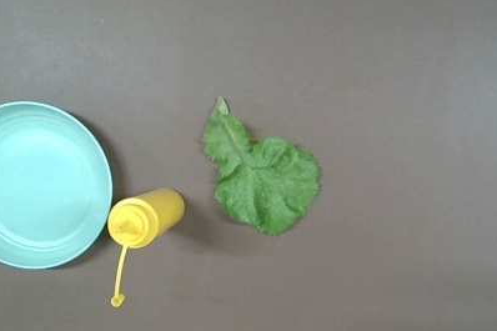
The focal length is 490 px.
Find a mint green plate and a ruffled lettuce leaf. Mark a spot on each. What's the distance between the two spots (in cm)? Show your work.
Mint green plate: at (30, 186), depth ≈ 58.6 cm
Ruffled lettuce leaf: at (262, 179), depth ≈ 57.1 cm
Gap in the image plane ≈ 28.4 cm
Depth gap = 58.6 - 57.1 = 1.5 cm
Straight-line distance = sqrt(gap in the image plane^2 + depth gap^2) = sqrt(28.4^2 + 1.5^2) = 28.4 cm
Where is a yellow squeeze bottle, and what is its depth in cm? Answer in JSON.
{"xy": [145, 219], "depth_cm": 44.0}
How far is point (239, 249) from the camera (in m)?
0.59
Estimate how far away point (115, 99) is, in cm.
57.6
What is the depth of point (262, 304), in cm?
60.1
